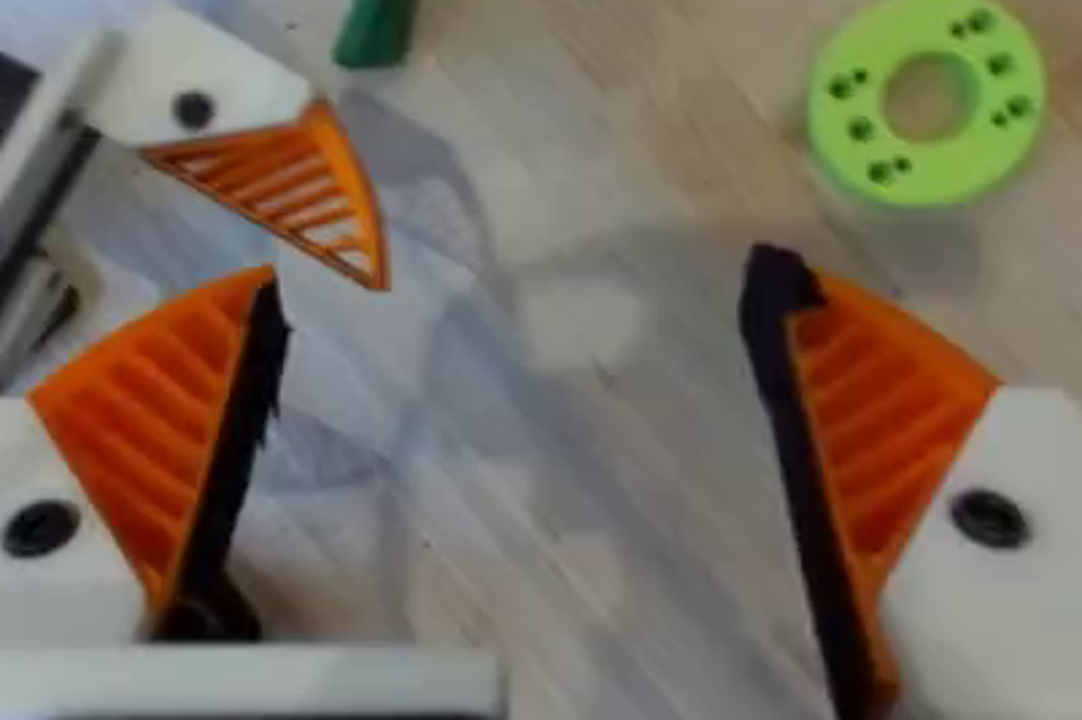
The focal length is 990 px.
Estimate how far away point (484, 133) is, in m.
0.434
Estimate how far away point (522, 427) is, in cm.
44.0
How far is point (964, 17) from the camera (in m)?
0.389
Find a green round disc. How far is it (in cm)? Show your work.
Location: (953, 25)
Edge pixels: (810, 98), (1045, 98)
Size in the image = 1045 - 810 = 235 px
True size ~ 8.9 cm
Distance = focal length * true size / size in the image = 990 * 8.9 / 235 = 37.5 cm
